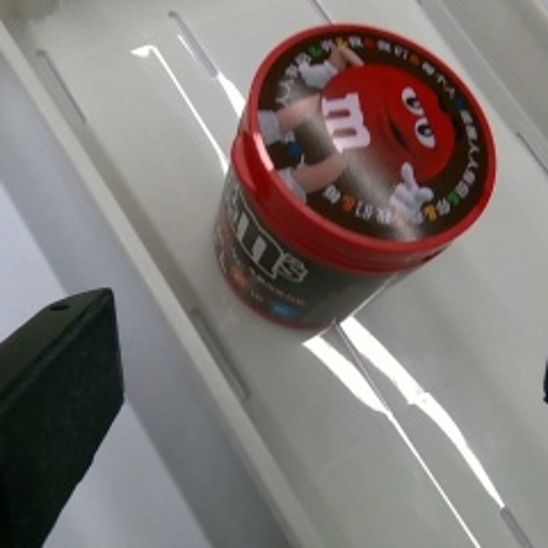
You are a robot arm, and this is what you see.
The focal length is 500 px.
width of the red lid: 61 millimetres.
the red lid range from camera: 113 millimetres.
